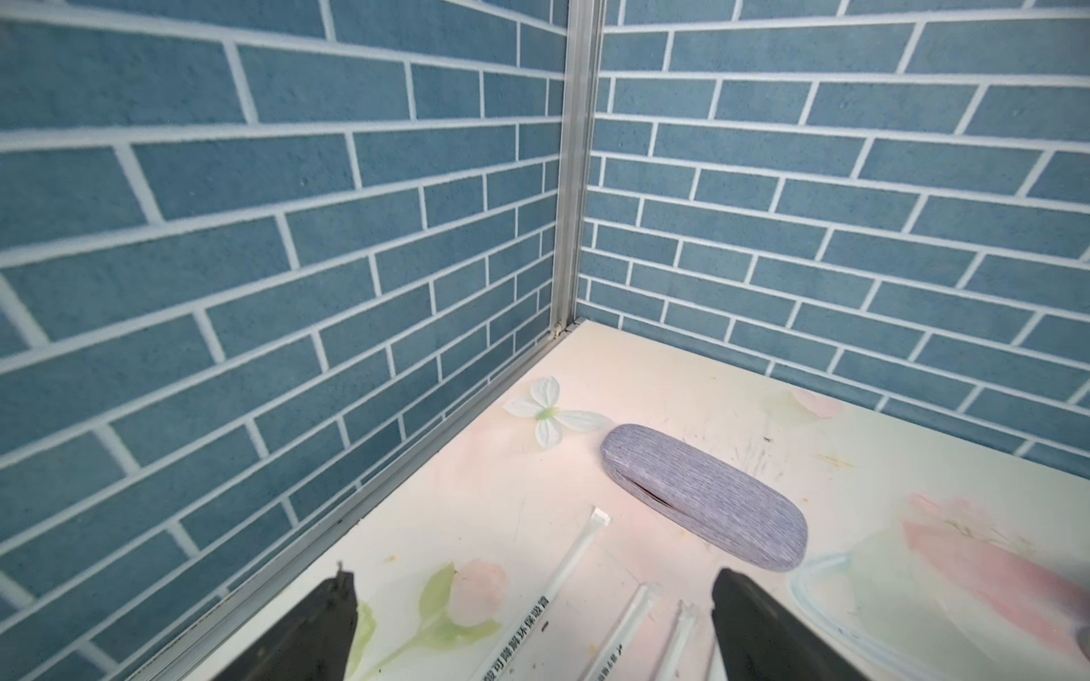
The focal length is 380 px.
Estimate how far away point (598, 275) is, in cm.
59.6
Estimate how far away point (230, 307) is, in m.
0.242
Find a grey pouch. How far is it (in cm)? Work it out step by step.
Pixel: (698, 490)
Edges: (686, 528), (724, 462)
Span in pixels = √((724 − 686)² + (528 − 462)²) = 76 px
True span ≈ 5.8 cm
Distance from the camera = focal length × true span / span in pixels = 380 × 5.8 / 76 = 29.0 cm
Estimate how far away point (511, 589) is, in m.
0.265
